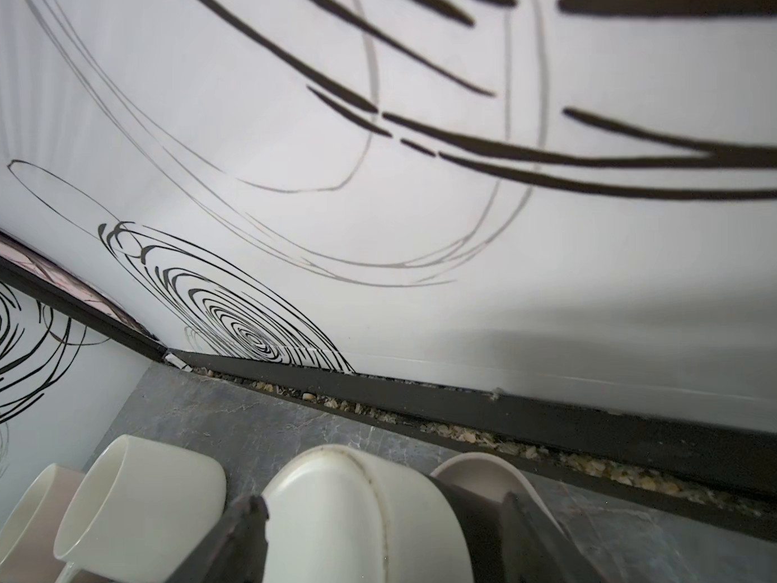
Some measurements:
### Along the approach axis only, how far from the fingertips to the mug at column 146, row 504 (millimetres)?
118

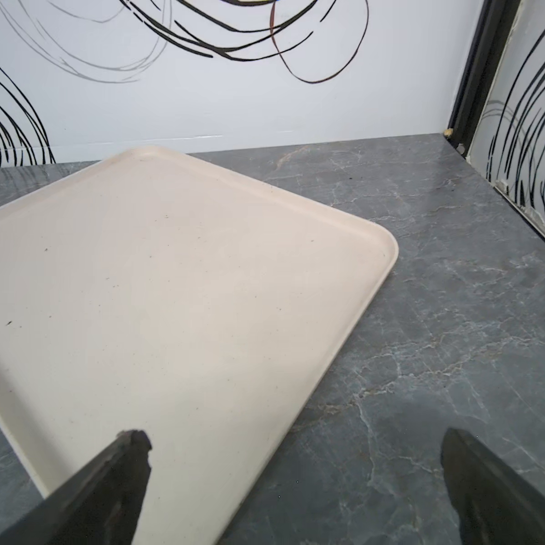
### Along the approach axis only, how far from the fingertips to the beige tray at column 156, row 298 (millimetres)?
148

